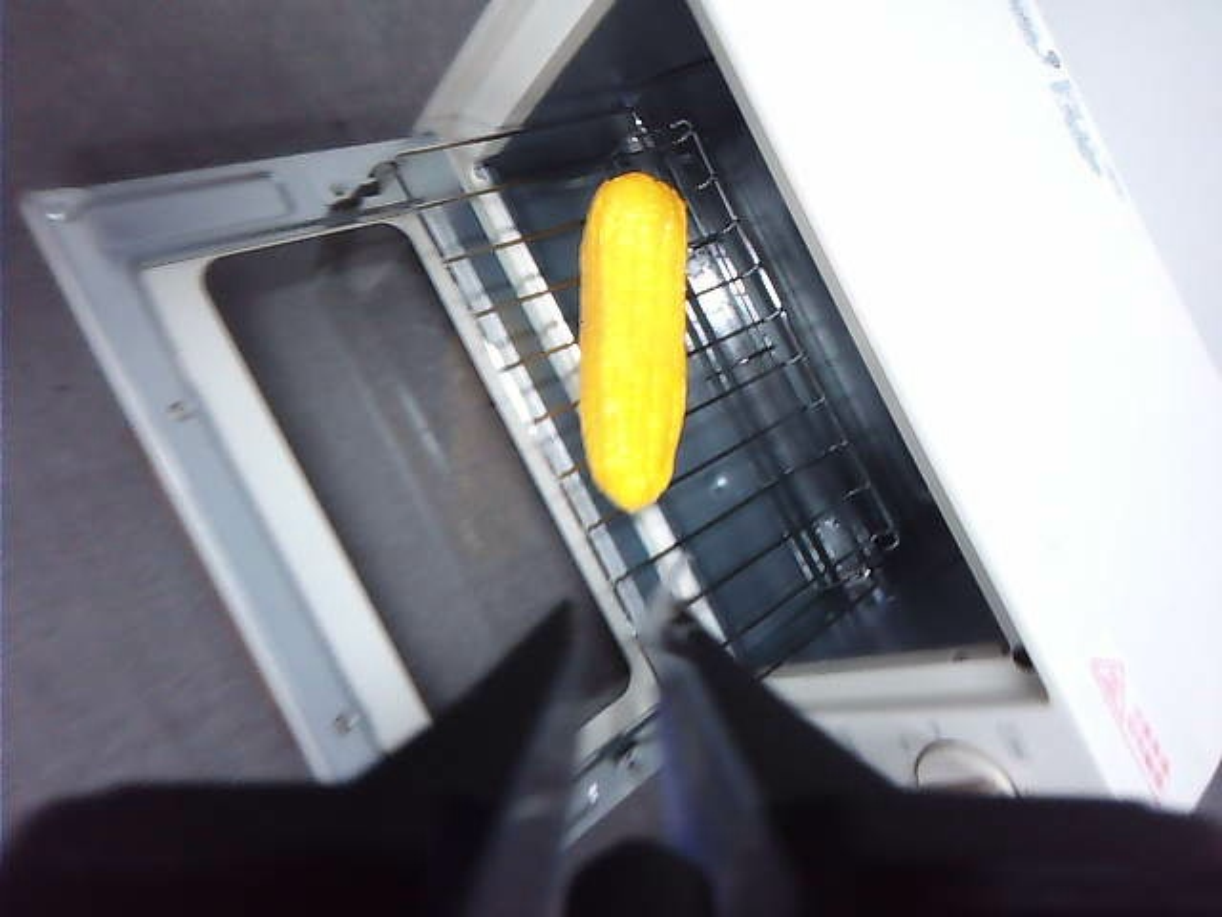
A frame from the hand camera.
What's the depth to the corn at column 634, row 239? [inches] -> About 12.8 in from the camera.
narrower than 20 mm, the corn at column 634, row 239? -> no
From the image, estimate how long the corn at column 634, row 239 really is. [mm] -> My estimate is 132 mm.
